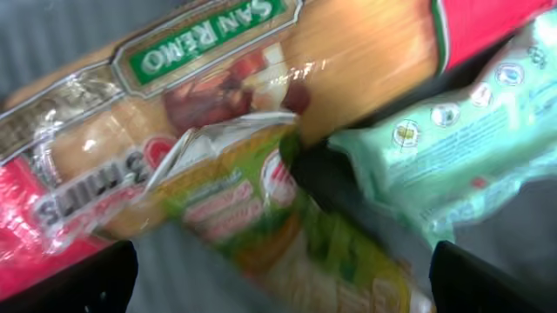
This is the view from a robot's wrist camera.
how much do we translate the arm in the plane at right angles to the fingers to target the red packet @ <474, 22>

9.0 cm right; 7.1 cm up

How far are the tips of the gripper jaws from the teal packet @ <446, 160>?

9.5 cm

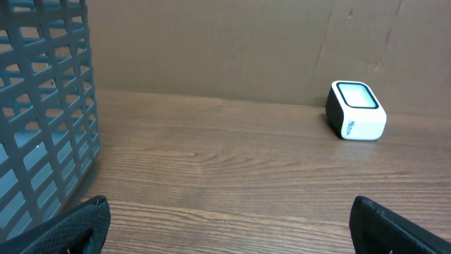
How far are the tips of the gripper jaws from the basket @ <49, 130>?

19.8 cm

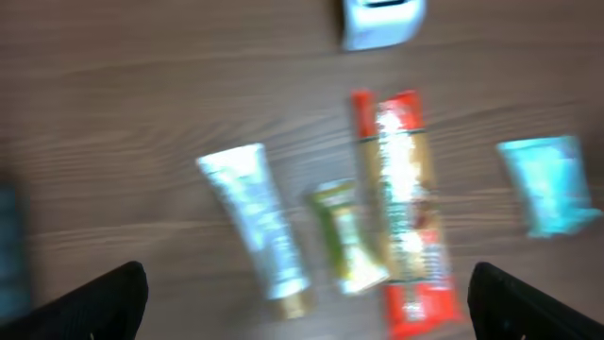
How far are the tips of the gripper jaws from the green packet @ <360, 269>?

27.2 cm

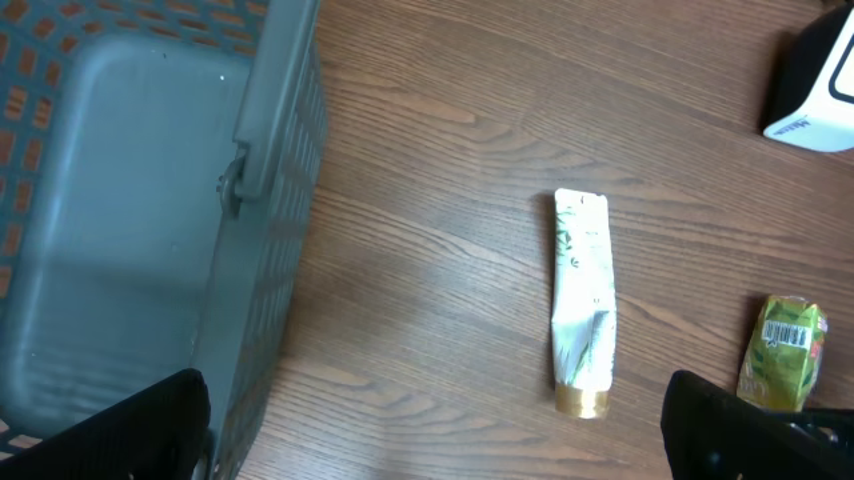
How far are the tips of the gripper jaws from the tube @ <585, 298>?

34.0 cm

